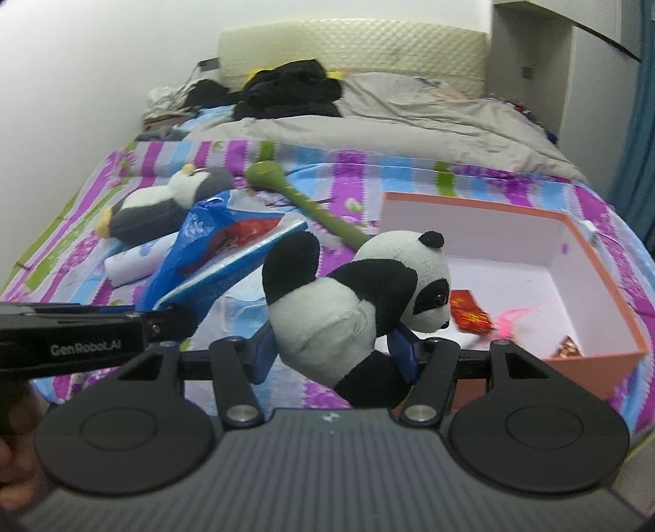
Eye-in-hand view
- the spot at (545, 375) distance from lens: 0.061 m
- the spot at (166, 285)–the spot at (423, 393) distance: 0.165 m
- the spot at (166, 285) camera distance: 0.170 m
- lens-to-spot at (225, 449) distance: 0.044 m
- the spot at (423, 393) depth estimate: 0.064 m
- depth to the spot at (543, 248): 0.463 m
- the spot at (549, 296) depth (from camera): 0.421 m
